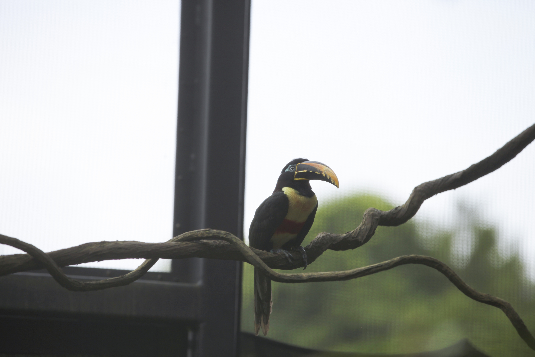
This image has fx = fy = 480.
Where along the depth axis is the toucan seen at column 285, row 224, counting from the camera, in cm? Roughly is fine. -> Around 95 centimeters
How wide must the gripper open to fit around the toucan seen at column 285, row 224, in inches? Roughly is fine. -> Around 4 inches
